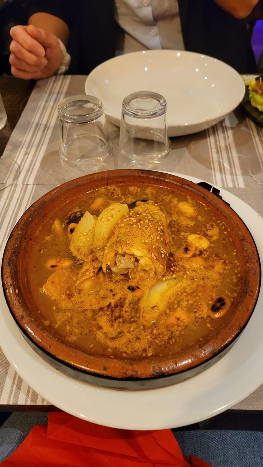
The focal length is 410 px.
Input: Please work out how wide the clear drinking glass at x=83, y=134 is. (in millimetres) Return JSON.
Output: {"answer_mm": 59}
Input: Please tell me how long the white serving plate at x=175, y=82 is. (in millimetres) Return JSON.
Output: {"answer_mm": 233}
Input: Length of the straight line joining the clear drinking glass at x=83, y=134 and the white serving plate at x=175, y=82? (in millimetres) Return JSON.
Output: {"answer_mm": 182}
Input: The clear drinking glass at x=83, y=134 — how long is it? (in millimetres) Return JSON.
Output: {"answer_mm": 101}
